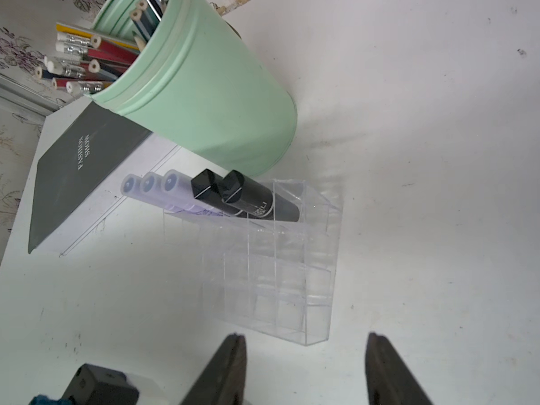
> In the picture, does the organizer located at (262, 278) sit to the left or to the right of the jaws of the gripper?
Left
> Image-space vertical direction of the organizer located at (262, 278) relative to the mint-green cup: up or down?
Down
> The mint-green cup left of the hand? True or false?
True
